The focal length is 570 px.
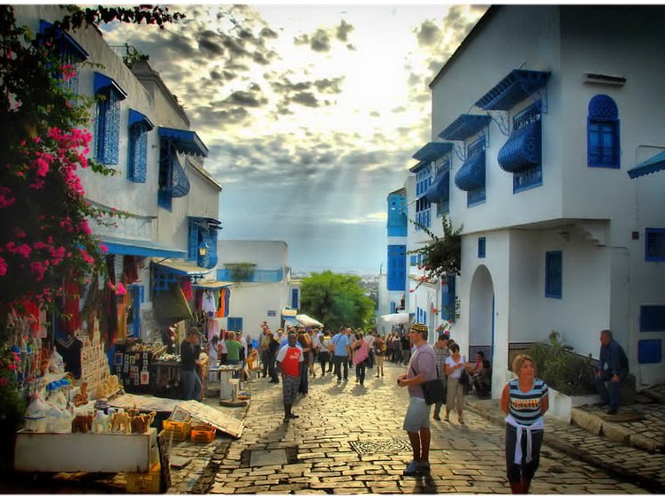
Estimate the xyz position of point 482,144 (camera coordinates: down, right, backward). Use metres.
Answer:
(-2.74, 3.92, -14.84)

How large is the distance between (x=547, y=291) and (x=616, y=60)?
5160 mm

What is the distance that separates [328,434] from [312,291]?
154ft

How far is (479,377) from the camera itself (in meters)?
14.4

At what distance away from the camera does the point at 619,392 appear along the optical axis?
9.84m

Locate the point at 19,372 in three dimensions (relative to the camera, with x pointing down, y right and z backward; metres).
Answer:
(1.55, -3.93, -7.17)

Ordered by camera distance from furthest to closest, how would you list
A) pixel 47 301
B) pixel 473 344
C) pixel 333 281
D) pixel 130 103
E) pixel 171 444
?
pixel 333 281 → pixel 473 344 → pixel 130 103 → pixel 171 444 → pixel 47 301

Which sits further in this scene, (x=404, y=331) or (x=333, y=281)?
(x=333, y=281)

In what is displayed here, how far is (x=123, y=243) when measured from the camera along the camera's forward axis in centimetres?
947

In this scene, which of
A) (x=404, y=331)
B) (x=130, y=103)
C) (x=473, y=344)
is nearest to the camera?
(x=130, y=103)

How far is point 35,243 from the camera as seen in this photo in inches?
240

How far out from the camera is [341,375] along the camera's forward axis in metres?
17.0

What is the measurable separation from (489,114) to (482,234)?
307 cm

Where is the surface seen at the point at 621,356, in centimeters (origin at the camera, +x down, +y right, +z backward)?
(184, 499, -981)

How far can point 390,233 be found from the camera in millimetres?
32047

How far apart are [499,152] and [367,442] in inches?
288

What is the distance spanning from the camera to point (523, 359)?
19.0 feet

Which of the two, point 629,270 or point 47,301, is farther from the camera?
point 629,270

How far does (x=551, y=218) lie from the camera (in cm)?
1095

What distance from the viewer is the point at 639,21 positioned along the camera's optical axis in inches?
428

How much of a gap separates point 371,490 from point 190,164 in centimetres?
1439

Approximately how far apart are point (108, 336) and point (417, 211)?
13467 millimetres

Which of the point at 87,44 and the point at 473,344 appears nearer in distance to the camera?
the point at 87,44
